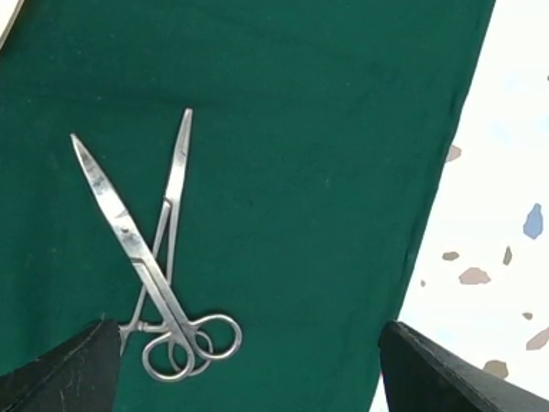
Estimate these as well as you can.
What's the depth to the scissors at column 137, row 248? In camera coordinates, the scissors at column 137, row 248 has a depth of 10.6 inches.
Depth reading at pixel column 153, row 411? In this image, the depth of pixel column 153, row 411 is roughly 11.8 inches.
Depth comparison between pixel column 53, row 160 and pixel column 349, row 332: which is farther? Of the two, pixel column 53, row 160 and pixel column 349, row 332, the farther is pixel column 349, row 332.
